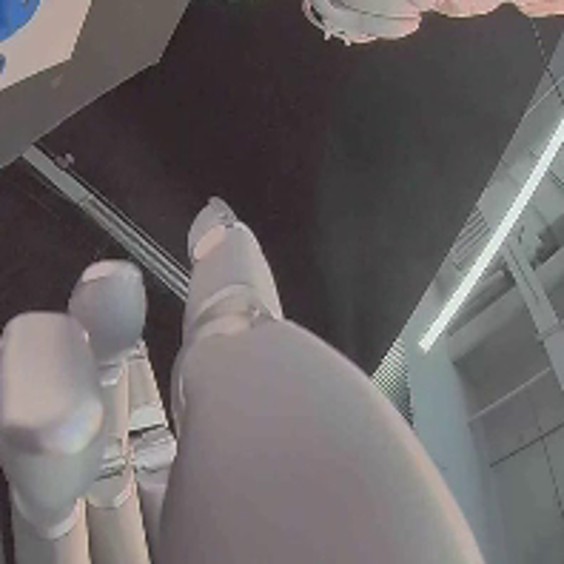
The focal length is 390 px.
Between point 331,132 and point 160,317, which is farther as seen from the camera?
point 331,132

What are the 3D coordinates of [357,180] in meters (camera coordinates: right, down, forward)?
(0.254, -0.272, 1.284)

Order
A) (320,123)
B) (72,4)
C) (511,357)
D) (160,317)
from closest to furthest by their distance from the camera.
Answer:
(72,4) → (160,317) → (320,123) → (511,357)

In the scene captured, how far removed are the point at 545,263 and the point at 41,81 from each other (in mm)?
3791

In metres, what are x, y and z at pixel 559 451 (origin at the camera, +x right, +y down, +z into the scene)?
(2.012, 0.862, 2.270)

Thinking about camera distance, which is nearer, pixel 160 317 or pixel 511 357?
pixel 160 317

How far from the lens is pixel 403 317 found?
151.6cm

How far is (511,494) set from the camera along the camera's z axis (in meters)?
2.32

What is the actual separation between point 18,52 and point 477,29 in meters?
1.42

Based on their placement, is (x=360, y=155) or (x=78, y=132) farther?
(x=360, y=155)

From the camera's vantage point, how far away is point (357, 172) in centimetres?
127.3

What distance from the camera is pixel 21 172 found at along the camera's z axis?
74.4 cm

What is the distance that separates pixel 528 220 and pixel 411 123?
9.263 ft

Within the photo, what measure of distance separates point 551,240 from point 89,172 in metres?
3.80

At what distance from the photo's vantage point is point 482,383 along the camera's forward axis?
9.844 feet

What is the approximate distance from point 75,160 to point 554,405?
10.553 feet

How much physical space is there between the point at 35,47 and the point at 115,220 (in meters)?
0.63

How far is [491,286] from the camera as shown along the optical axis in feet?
10.57

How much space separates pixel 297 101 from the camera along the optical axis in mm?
1147

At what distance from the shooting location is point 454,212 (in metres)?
1.42

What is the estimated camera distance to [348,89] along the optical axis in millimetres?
1176

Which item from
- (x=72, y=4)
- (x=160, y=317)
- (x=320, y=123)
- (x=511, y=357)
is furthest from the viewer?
(x=511, y=357)

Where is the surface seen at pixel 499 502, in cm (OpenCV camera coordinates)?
(159.6, 117.5, 233.9)
